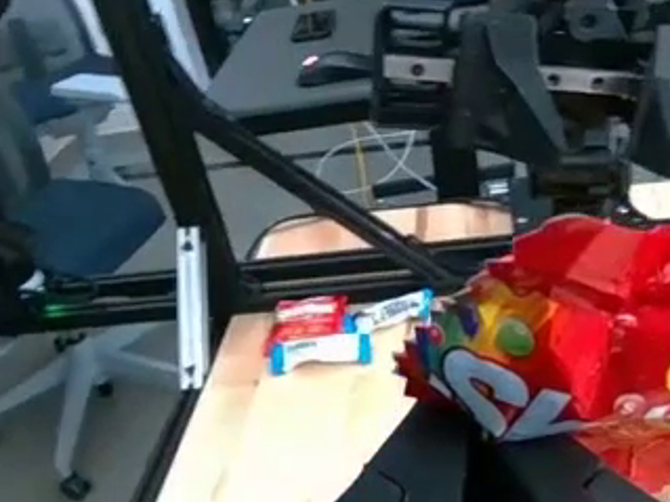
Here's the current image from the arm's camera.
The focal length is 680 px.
farther from camera (pixel (536, 446) vs pixel (53, 299)): Pixel (53, 299)
sensor-to-pixel (166, 7) distance: 3386 millimetres
pixel (425, 448) z distance from camera: 77 millimetres
